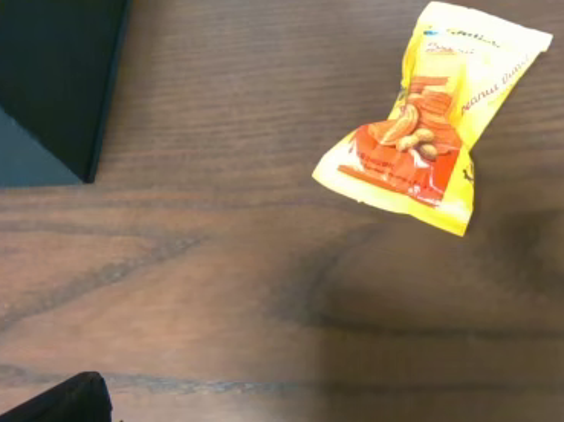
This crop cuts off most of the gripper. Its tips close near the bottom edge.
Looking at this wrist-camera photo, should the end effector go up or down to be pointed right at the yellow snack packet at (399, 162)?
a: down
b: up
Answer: b
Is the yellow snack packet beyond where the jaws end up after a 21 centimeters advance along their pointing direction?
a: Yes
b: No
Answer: b
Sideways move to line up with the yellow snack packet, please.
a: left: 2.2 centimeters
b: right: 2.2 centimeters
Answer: b
